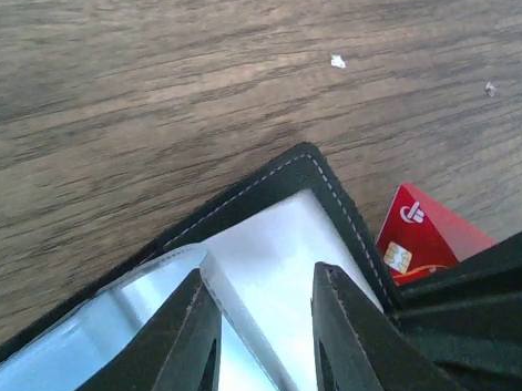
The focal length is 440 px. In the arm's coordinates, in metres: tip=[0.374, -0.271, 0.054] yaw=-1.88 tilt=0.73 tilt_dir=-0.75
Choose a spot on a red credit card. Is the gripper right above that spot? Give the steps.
Red credit card: at (423, 238)
Going straight down, the gripper lands at: (230, 278)
Offset right in the picture ≈ 0.079 m
Offset up in the picture ≈ 0.009 m
Picture right, in the arm's axes = (cos(yaw), sin(yaw)) = (cos(-1.88), sin(-1.88)) = (-0.304, -0.953)
Picture up, in the arm's axes = (-sin(yaw), cos(yaw)) = (0.953, -0.304)
Move = offset right × picture right + offset up × picture up = 0.079 × (-0.304, -0.953) + 0.009 × (0.953, -0.304) = (-0.015, -0.078) m
New position = tip + move = (0.374, -0.271) + (-0.015, -0.078) = (0.359, -0.349) m
Distance to move = √((-0.015)² + (-0.078)²) = 0.079 m
Lined up (within 0.02 m)? 0.079 ≥ 0.02, so no
